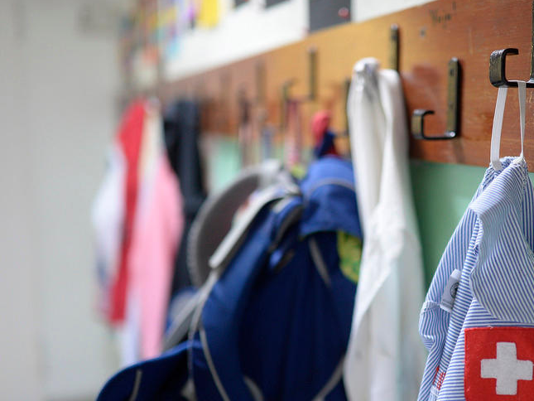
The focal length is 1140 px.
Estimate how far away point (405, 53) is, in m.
1.27
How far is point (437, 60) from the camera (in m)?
1.20
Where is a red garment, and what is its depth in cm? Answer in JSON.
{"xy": [131, 200], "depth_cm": 241.2}
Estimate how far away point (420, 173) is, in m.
1.29
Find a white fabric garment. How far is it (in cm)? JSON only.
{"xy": [108, 224], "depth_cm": 249.1}
